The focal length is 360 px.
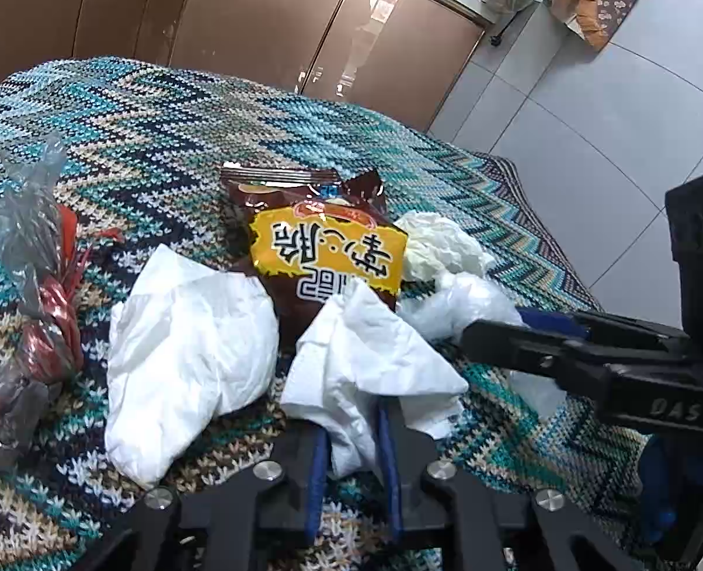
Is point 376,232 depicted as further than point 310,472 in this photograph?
Yes

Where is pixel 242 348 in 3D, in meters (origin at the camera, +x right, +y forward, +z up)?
(-0.034, 0.105, -0.019)

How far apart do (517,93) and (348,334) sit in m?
1.120

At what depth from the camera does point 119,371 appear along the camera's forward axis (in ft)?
0.286

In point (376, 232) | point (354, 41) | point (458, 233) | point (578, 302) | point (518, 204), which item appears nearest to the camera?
point (376, 232)

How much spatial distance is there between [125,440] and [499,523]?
9.7cm

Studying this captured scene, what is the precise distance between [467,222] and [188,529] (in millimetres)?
285

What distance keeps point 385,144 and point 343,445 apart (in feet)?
0.952

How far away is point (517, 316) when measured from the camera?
0.546ft

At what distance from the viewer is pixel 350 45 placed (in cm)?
92.3

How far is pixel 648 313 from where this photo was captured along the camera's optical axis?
1.704 ft

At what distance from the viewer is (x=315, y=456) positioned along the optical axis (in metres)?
0.086

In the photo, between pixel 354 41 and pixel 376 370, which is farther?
pixel 354 41

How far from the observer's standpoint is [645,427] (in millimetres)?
81

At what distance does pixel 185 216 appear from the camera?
15.9 centimetres

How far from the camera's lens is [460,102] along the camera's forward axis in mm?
1014

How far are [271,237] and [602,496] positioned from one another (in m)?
0.221

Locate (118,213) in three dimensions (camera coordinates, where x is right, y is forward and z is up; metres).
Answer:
(-0.110, 0.142, 0.036)

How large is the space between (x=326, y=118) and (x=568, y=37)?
3.257ft

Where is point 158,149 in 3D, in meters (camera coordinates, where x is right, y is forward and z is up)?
(-0.118, 0.186, 0.085)

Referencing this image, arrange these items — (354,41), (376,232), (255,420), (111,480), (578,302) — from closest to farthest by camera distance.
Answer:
(111,480) → (255,420) → (376,232) → (578,302) → (354,41)

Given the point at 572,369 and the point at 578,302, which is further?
the point at 578,302

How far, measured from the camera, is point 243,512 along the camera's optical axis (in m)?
0.061
